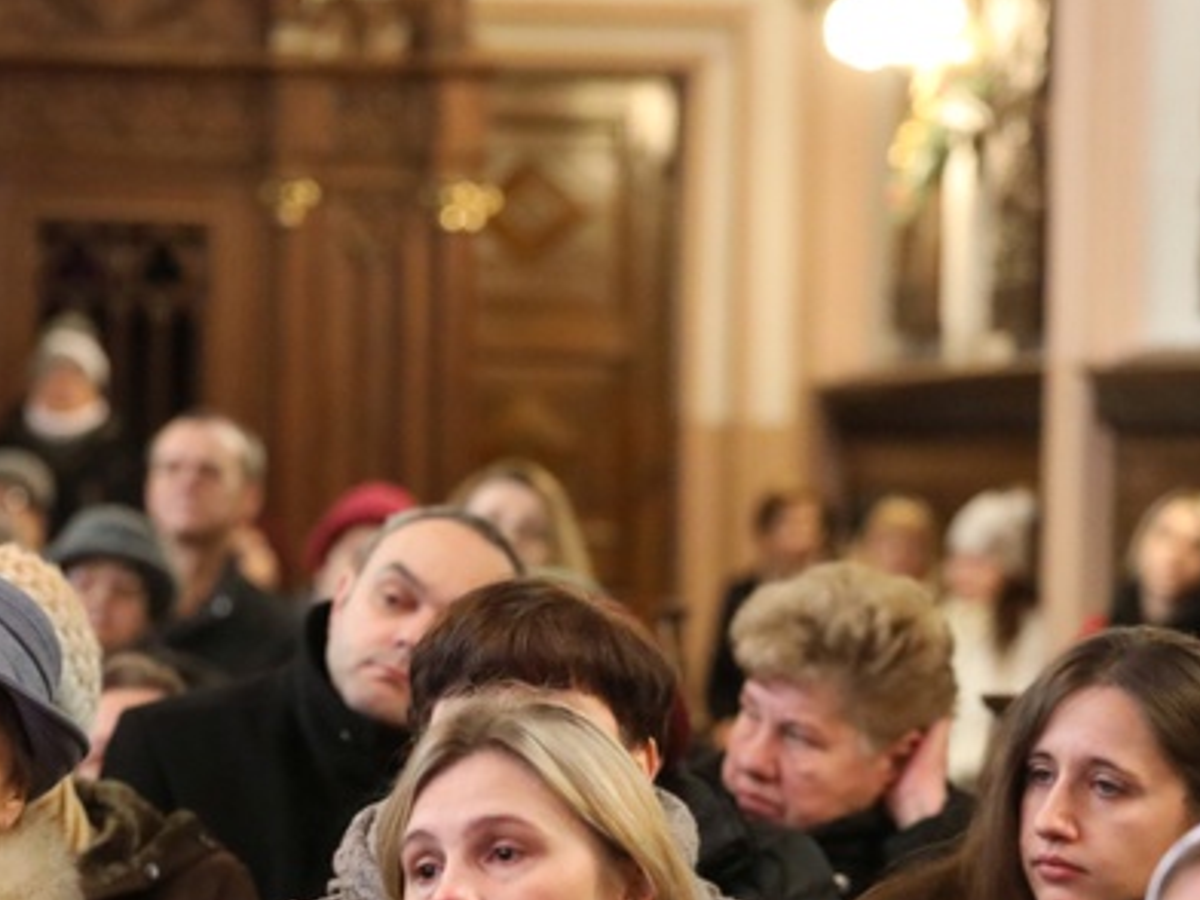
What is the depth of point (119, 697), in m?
7.578
